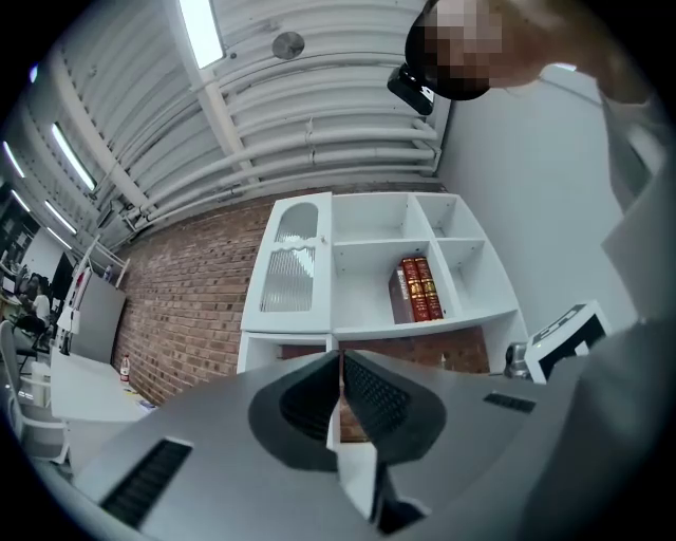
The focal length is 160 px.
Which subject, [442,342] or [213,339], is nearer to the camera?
[442,342]

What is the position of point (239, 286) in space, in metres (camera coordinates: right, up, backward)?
(-0.624, -0.104, -0.898)

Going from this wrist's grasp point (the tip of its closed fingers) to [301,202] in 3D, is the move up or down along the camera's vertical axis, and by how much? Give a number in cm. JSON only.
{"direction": "up", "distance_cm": 38.1}

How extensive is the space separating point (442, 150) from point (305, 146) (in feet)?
4.128

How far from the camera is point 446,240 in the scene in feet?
1.849

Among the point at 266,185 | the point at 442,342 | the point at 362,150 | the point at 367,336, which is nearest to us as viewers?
the point at 367,336

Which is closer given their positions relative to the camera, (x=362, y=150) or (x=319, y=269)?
(x=319, y=269)

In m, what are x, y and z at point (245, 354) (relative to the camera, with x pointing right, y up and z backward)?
(-0.291, -0.262, -0.420)

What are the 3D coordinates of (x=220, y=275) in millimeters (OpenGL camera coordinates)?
(-828, -35, -960)

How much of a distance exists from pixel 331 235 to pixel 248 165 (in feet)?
4.626

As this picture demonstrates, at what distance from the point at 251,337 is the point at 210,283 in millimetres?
792

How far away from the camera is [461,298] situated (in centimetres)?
67.9

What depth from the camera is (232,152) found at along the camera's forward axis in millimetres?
1097

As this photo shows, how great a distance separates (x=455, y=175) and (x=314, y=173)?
3.966ft

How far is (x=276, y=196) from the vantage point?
1.351 m

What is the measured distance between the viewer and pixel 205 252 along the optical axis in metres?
1.098

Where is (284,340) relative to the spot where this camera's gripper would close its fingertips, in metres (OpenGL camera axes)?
(-0.190, -0.182, -0.381)

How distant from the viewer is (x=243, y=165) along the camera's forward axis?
1207 mm

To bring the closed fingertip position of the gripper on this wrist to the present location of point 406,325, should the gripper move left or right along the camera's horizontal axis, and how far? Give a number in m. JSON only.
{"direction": "right", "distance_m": 0.189}

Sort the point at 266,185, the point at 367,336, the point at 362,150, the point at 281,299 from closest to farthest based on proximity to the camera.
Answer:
the point at 281,299 < the point at 367,336 < the point at 362,150 < the point at 266,185

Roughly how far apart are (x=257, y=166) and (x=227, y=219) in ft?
1.817

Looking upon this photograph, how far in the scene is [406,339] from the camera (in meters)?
0.675

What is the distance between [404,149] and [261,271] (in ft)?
4.336

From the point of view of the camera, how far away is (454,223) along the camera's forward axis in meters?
0.759

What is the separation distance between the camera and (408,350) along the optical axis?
0.650 metres

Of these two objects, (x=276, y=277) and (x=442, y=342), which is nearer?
(x=276, y=277)

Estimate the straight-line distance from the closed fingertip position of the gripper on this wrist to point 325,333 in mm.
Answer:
358
